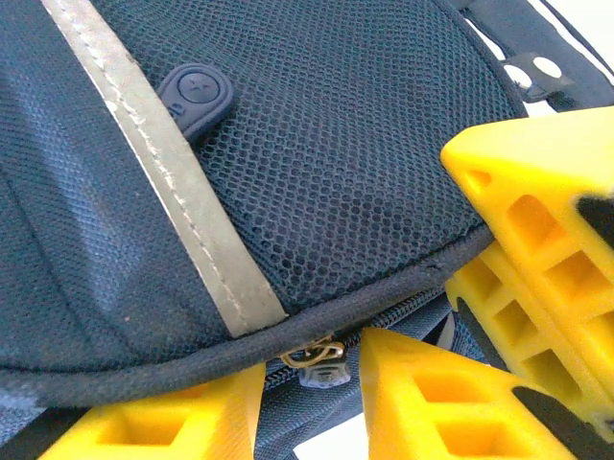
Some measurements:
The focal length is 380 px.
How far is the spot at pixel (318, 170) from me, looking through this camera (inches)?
It's roughly 3.1 inches from the lens.

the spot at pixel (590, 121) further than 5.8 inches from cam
no

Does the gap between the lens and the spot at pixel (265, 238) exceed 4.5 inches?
no

